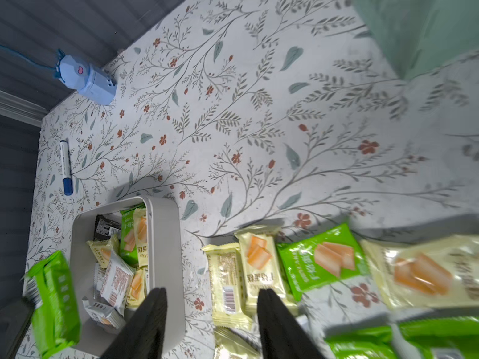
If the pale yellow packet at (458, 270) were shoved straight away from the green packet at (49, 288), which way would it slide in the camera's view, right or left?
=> right
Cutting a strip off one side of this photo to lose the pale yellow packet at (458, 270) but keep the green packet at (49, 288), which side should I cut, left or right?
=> right
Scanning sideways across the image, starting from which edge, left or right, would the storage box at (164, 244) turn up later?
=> right
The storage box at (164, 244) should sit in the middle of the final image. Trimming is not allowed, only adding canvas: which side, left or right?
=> left
